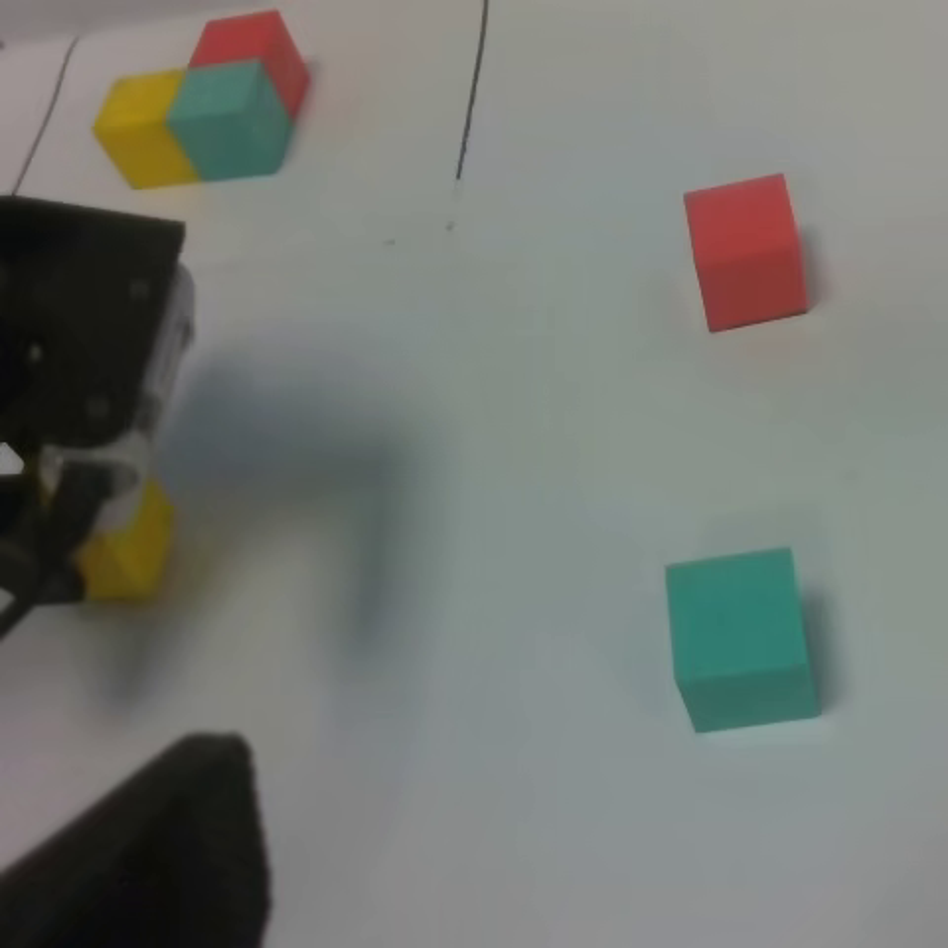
[INFO] the teal cube at (739,640) span across: 4 centimetres
[INFO] the red block at (747,255) width estimate: 4 centimetres
[INFO] closer one (the yellow block at (133,133), the red block at (747,255)): the red block
[INFO] the teal cube at (739,640) depth: 35 centimetres
